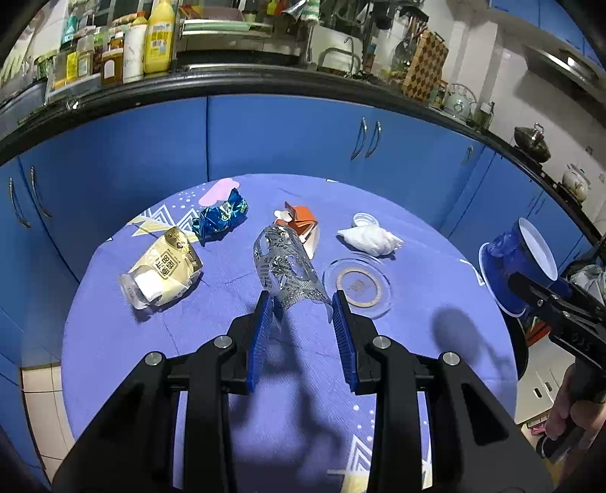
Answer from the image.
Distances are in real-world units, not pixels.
Tell me how far it is between the spot at [453, 99] and the spot at [493, 191].

roughly 640 mm

Please tell me the depth of the spot at [453, 99] as seen from the camera.

roughly 1053 mm

What distance is the spot at [449, 304] from the camera at?

roughly 262 mm

